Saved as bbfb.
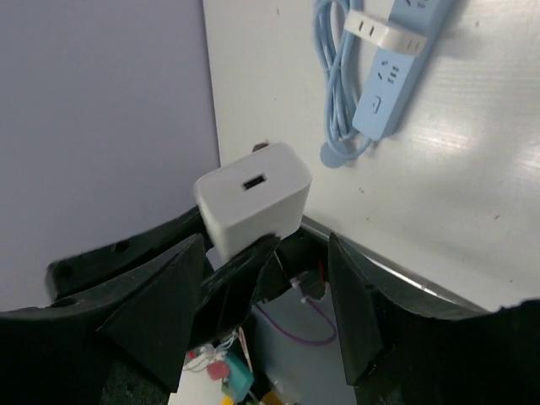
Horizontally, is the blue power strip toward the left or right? right
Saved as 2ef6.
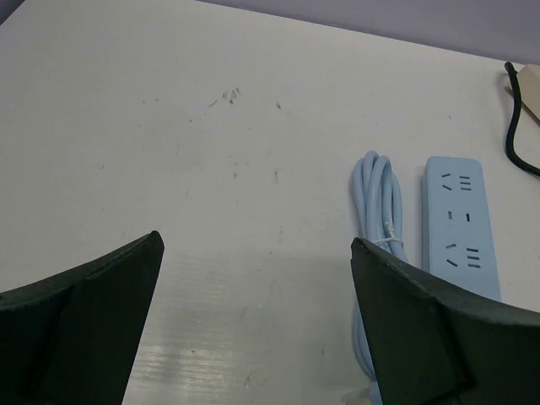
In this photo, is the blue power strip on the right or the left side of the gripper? right
